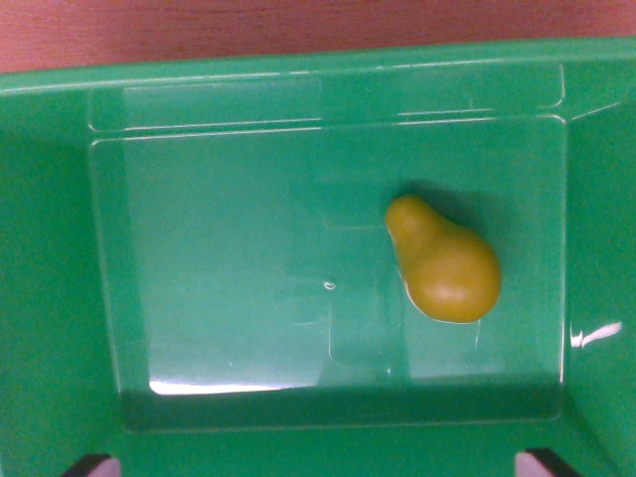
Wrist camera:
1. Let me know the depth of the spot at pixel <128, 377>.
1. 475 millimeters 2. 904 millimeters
1. 475 millimeters
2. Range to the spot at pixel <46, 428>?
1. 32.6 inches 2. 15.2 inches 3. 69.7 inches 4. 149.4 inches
2. 15.2 inches
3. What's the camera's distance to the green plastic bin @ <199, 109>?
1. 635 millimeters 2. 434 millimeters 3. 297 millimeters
2. 434 millimeters
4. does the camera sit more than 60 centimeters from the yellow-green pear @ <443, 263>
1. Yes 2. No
2. No
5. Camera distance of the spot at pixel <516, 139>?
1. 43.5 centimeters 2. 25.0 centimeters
1. 43.5 centimeters
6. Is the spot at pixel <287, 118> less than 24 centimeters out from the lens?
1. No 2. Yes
1. No
